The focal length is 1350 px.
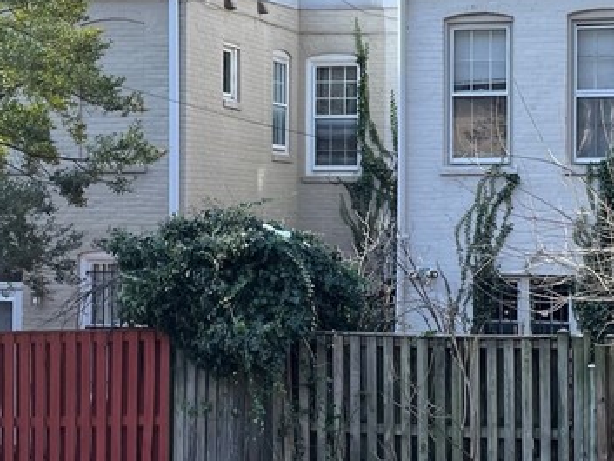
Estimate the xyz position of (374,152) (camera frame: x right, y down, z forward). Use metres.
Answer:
(0.93, -1.08, 18.63)

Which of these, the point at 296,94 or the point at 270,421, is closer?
the point at 270,421

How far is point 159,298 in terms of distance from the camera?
424 inches

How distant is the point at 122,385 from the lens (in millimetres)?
11186

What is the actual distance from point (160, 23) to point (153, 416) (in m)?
9.18

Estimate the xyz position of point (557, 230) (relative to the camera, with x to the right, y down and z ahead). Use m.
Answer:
(2.96, 0.00, 15.84)

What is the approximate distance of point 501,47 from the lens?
16702 mm

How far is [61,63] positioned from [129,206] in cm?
597

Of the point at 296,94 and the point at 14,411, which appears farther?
the point at 296,94

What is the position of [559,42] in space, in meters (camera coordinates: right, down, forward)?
(3.06, -2.29, 16.23)

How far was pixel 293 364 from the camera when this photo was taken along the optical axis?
35.7ft

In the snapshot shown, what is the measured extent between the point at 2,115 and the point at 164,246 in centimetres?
343

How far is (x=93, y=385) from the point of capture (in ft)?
36.9

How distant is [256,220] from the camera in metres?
10.9

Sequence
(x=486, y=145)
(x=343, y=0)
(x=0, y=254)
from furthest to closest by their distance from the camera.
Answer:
1. (x=343, y=0)
2. (x=486, y=145)
3. (x=0, y=254)

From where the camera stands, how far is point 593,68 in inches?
641

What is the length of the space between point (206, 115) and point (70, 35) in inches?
242

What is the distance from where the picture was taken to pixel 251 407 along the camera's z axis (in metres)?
10.9

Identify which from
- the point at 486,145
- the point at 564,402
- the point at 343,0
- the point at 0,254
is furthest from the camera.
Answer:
the point at 343,0

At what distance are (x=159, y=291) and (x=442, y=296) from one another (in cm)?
656

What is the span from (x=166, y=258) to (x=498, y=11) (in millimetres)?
7331

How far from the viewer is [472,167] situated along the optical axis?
1656 centimetres

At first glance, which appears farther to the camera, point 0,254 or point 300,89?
point 300,89
